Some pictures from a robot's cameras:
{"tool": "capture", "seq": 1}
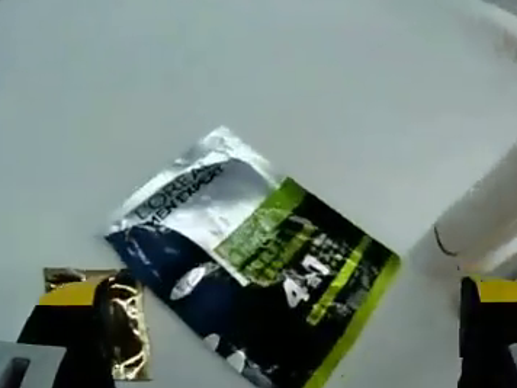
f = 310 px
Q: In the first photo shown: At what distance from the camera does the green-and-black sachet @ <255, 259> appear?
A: ~177 mm.
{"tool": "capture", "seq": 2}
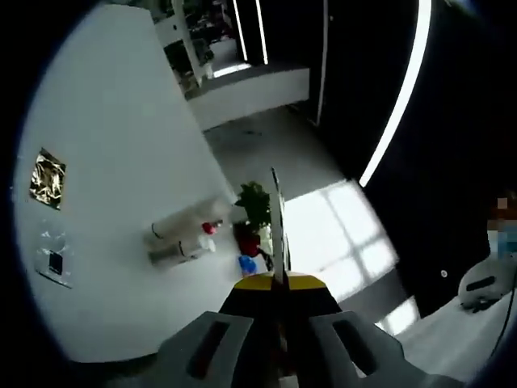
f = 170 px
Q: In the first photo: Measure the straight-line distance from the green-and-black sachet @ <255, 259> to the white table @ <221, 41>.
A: ~238 mm.
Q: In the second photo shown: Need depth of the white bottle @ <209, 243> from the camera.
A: ~286 mm.
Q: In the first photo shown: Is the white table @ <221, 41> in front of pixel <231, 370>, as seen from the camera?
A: No.
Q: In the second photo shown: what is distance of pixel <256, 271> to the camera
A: ~893 mm.
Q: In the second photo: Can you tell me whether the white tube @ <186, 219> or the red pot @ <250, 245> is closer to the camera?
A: The white tube.
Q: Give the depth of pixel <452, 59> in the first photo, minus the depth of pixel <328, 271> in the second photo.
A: -1777 mm.
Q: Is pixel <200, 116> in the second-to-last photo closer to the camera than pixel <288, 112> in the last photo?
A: Yes.
